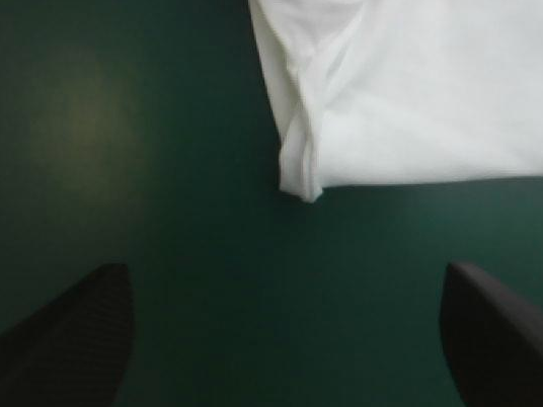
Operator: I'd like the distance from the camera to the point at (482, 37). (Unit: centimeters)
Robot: ~18 centimetres
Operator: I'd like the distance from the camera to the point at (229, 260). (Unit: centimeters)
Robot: ~21 centimetres
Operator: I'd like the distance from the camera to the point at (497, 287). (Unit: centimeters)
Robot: ~10 centimetres
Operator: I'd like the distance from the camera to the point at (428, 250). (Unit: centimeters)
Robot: ~20 centimetres
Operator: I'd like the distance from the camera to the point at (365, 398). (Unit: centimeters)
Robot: ~22 centimetres
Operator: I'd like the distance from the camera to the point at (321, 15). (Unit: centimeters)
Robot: ~19 centimetres
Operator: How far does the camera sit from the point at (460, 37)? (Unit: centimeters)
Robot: ~18 centimetres
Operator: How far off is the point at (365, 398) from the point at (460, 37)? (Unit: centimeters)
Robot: ~15 centimetres
